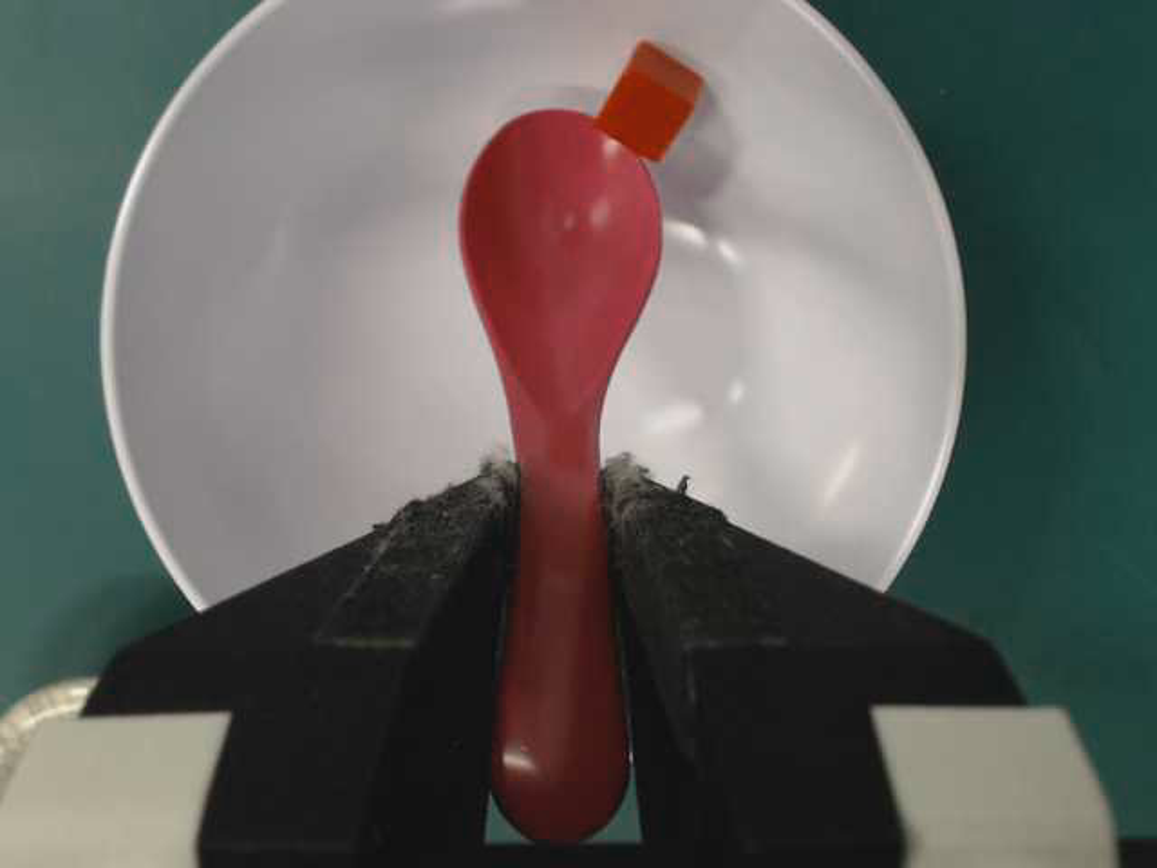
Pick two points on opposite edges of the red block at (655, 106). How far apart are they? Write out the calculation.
Physical span ≈ 1.5 cm
Endpoints: (617, 81), (685, 126)
Span in the image = √((685 - 617)² + (126 - 81)²) = 82 px
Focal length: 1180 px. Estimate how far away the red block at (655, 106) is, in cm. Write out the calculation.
Depth = focal length · physical span / span in the image = 1180 · 1.5 / 82 = 21.6 cm
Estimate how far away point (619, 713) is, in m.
0.127
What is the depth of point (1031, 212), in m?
0.269
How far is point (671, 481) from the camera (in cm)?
25.1
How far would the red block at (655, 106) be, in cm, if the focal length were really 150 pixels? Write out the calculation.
Depth = focal length · physical span / span in the image = 150 · 1.5 / 82 = 2.7 cm
